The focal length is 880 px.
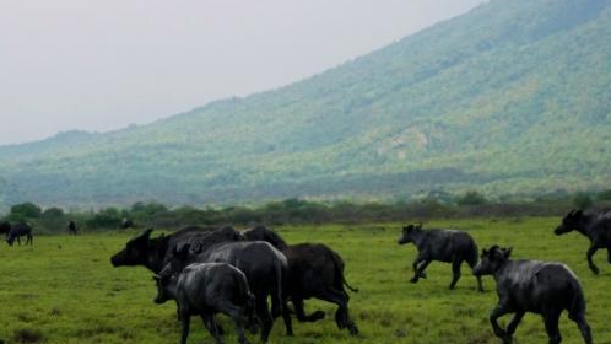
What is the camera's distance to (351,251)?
36.3 m

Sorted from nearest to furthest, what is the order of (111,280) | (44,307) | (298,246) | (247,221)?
(298,246), (44,307), (111,280), (247,221)

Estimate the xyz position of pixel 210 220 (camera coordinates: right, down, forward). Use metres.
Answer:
(-7.71, 3.93, 70.94)

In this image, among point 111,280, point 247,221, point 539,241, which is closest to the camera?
point 111,280

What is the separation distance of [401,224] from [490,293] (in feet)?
130

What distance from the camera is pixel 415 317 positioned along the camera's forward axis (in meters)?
17.3

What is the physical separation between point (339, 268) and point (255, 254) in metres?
1.60

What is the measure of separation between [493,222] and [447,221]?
6.15m

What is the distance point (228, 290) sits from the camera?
13877mm

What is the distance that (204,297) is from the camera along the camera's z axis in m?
14.0

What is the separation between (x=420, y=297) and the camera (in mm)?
21032

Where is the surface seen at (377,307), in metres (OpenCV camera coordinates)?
(1.54, 2.92, 18.91)

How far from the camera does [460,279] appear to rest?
2516 centimetres

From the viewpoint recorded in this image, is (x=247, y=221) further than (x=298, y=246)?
Yes

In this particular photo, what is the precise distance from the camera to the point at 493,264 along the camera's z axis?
48.2 ft

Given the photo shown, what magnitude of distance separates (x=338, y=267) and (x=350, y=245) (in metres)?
24.5

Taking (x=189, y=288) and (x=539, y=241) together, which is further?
(x=539, y=241)

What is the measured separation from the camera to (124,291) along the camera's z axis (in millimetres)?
23687

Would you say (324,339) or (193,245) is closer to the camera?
(324,339)

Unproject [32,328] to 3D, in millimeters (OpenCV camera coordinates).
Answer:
(-5176, 2967, 16428)

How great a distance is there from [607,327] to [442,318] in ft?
9.96

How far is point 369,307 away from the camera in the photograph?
18858 mm

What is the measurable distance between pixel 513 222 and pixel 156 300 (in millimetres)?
42336
